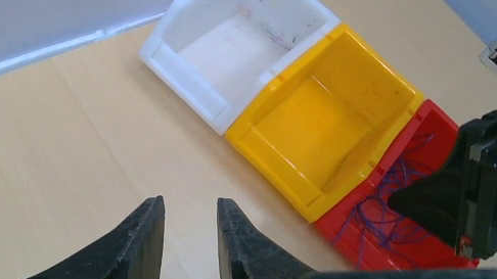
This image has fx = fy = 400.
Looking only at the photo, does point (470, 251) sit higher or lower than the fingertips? lower
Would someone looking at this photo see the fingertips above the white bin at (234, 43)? no
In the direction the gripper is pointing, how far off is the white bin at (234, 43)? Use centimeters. 31.9
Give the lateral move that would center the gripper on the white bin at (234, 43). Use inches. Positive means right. 1.6
